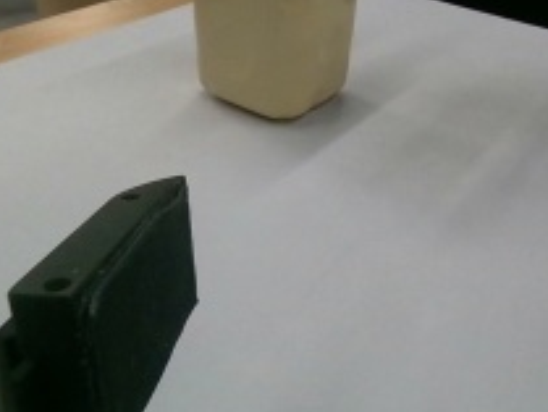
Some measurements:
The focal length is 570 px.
Q1. Judging by depth only, is the spot at (119, 87) nearer to the viewer than the spot at (247, 284)? Reply YES or NO.
A1. NO

Q2. Now find how far the spot at (255, 331) is from the spot at (82, 164). Measure in centimetres.
A2. 15.2 cm

Q3. Camera distance of the spot at (360, 366) (centimetres)?
A3. 22.1 cm

Q4. Could you check if the spot at (255, 331) is closer to the camera than 16 cm? Reply YES or NO.
A4. NO

Q5. How far are the spot at (119, 87) and the spot at (150, 237) from each other (centimetres)?
A5. 33.5 cm

